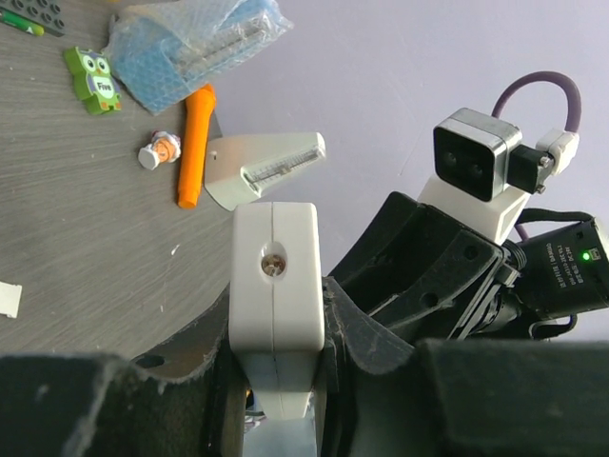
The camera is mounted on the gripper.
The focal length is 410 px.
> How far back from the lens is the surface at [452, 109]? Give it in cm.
I'd say 74.6 centimetres.
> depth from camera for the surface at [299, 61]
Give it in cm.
The depth is 77.7 centimetres.
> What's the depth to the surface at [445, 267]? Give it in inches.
The depth is 8.5 inches.
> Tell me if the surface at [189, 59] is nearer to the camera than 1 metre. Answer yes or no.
yes
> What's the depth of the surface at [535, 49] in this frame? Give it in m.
It's about 0.696 metres away.
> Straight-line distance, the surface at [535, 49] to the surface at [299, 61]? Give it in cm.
Estimated: 40.7 centimetres.
